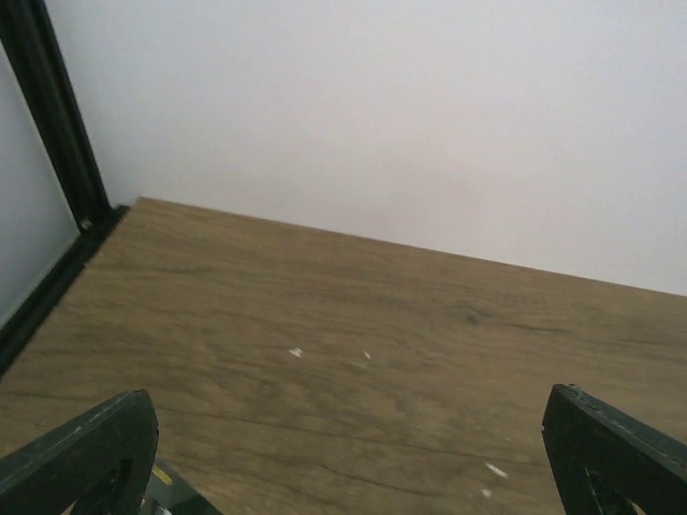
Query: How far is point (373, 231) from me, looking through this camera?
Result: About 0.48 metres from the camera.
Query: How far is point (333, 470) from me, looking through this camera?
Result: About 0.30 metres from the camera.
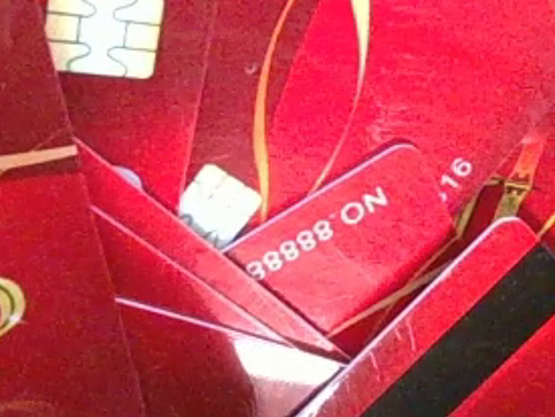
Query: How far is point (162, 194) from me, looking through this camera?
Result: About 0.08 metres from the camera.
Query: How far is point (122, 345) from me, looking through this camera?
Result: About 0.08 metres from the camera.
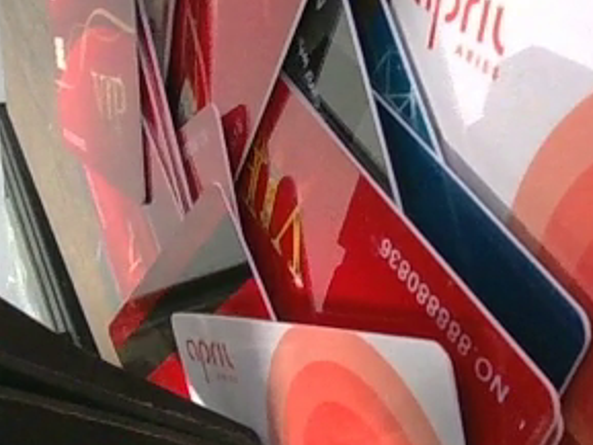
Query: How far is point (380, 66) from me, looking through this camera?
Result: About 0.11 metres from the camera.
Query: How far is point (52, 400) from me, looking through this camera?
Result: About 0.12 metres from the camera.
